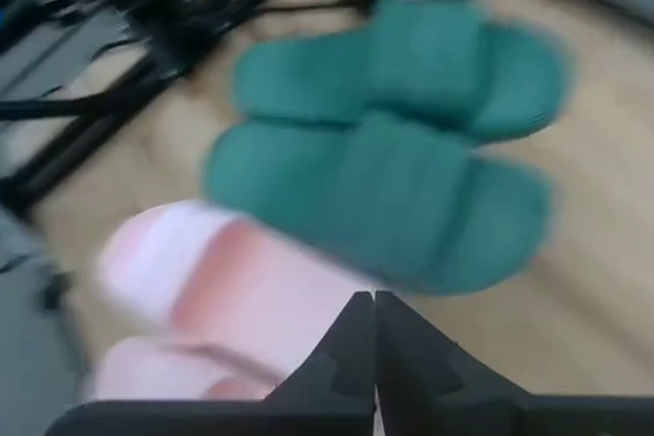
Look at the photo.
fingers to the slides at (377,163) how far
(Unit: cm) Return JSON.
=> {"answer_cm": 17.1}
